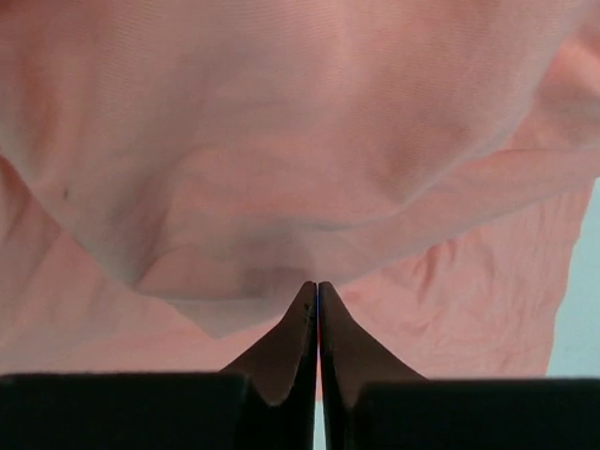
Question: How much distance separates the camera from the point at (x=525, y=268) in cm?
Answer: 27.1 cm.

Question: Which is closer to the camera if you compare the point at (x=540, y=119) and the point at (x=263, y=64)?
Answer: The point at (x=263, y=64).

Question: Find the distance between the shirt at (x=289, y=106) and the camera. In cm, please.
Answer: 10.8 cm.

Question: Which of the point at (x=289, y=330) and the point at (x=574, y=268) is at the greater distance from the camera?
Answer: The point at (x=574, y=268).

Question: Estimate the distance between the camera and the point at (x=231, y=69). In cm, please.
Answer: 9.9 cm.

